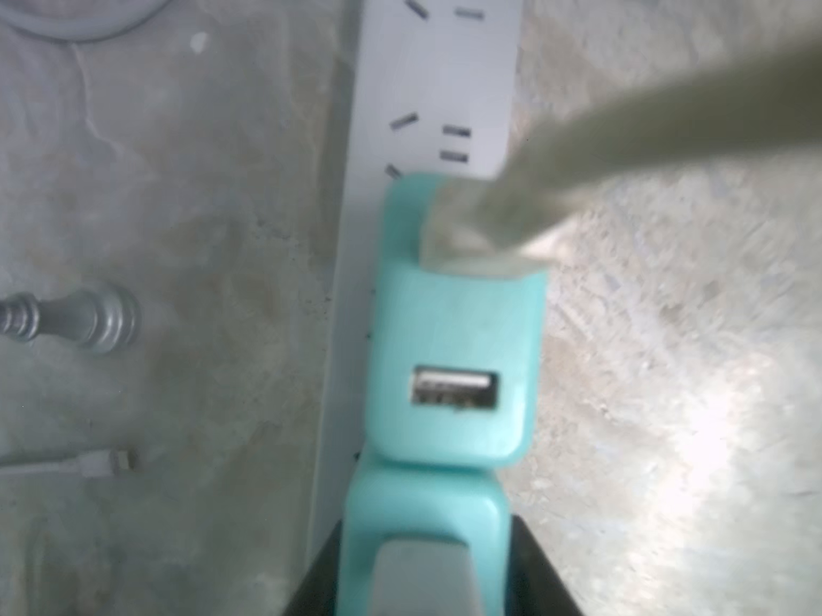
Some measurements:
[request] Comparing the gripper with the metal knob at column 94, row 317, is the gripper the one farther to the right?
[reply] yep
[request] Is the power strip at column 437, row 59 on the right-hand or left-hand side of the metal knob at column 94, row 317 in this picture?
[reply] right
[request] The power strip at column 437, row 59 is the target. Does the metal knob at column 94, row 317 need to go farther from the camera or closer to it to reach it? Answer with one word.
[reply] closer
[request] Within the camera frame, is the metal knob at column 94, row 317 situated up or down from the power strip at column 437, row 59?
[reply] down
